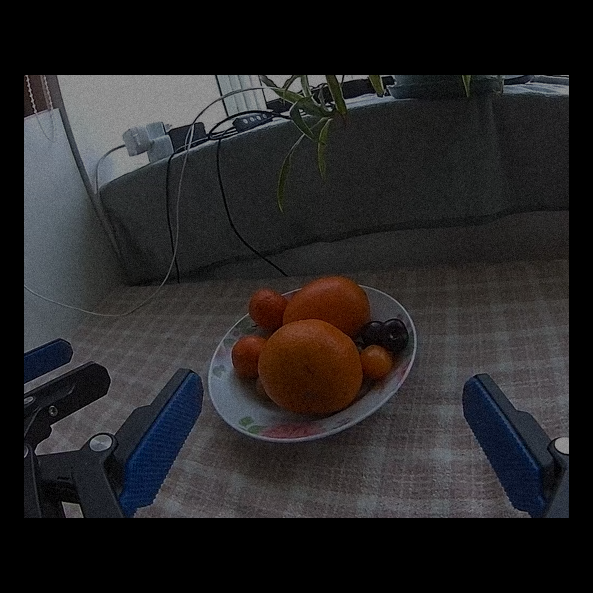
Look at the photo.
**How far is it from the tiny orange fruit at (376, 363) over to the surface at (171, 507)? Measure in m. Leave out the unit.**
0.197

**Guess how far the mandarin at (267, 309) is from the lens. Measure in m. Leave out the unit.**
0.300

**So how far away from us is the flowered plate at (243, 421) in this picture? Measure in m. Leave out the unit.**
0.232

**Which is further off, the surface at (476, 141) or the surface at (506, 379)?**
surface at (476, 141)

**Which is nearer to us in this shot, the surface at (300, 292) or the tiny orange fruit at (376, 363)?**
tiny orange fruit at (376, 363)

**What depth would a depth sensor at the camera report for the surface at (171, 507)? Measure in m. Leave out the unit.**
0.205

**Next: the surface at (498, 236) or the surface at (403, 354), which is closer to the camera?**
surface at (403, 354)

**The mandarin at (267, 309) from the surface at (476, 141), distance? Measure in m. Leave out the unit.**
0.278

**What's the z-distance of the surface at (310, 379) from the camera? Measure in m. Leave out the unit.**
0.208

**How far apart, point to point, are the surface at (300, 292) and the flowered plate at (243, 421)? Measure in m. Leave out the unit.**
0.118

